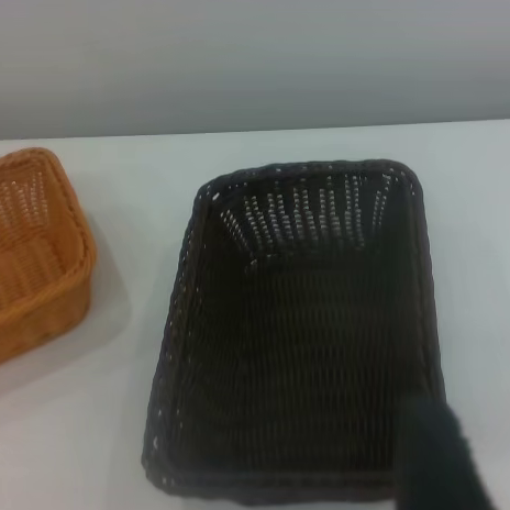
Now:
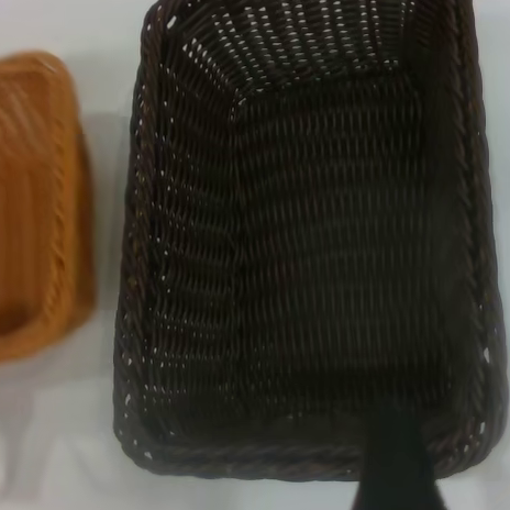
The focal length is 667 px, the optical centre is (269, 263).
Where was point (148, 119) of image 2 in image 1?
[194, 253]
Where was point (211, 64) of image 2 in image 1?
[237, 229]
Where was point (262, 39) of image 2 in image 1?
[275, 217]
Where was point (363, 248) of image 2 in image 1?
[340, 368]
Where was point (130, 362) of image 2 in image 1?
[160, 413]
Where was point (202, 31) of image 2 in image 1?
[235, 206]
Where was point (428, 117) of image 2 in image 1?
[391, 280]
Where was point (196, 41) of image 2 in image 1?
[229, 212]
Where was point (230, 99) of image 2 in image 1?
[246, 257]
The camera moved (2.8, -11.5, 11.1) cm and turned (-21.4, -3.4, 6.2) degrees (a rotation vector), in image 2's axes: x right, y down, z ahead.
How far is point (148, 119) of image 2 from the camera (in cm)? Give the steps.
Same point in image 1: (194, 253)
Lens distortion: small
Corrected for the turn = (194, 253) rotated by (21.4, 3.4, -6.2) degrees = (215, -2)
Shift in y = -2 - 119 = -121 px
Pixels from centre = -2 - 263 = -265 px
Depth = (focal length * move down - pixels from centre * move ahead) / shift = (667 * (-11.5) - (-265) * 11.1) / (-121) = (-7670.5 - (-2941.5)) / (-121) = -4729 / (-121) = 39.1 cm
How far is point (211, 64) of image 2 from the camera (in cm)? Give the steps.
Same point in image 1: (237, 229)
Lens distortion: small
Corrected for the turn = (237, 229) rotated by (21.4, 3.4, -6.2) degrees = (258, -36)
Shift in y = -36 - 64 = -100 px
Pixels from centre = -36 - 263 = -299 px
Depth = (focal length * move down - pixels from centre * move ahead) / shift = (667 * (-11.5) - (-299) * 11.1) / (-100) = (-7670.5 - (-3318.9)) / (-100) = -4351.6 / (-100) = 43.5 cm
